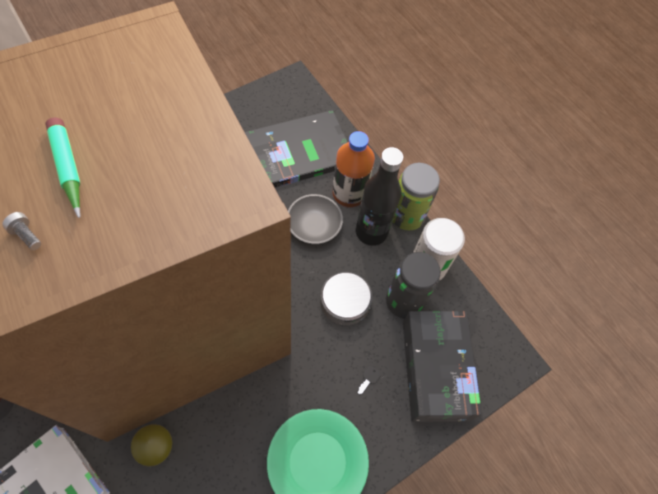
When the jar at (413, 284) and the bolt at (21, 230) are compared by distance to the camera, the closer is the bolt.
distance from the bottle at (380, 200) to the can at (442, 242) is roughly 11.7 cm
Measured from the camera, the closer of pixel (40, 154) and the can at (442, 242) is pixel (40, 154).
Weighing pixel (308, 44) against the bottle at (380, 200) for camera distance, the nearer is the bottle at (380, 200).
